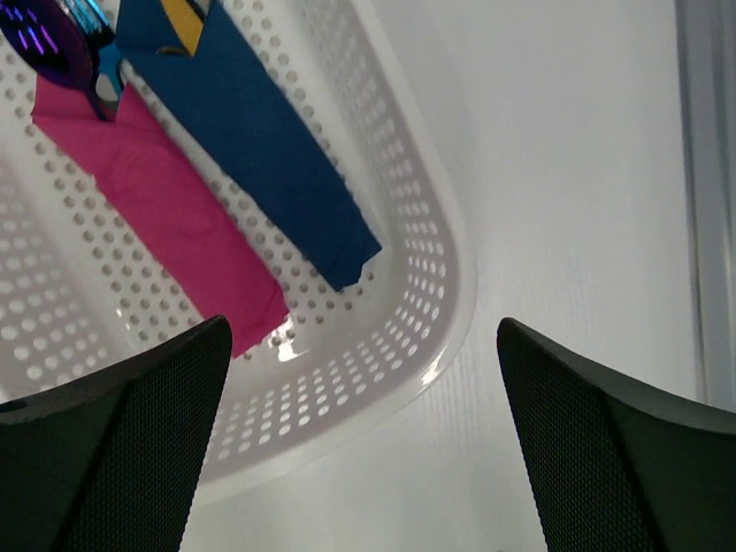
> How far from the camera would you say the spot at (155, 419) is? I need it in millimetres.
100mm
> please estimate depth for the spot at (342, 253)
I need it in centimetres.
28.4cm
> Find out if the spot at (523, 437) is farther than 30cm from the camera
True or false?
false
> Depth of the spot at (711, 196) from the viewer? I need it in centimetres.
33.4cm
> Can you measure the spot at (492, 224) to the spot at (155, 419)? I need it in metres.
0.257m
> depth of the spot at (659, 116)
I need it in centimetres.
32.1cm
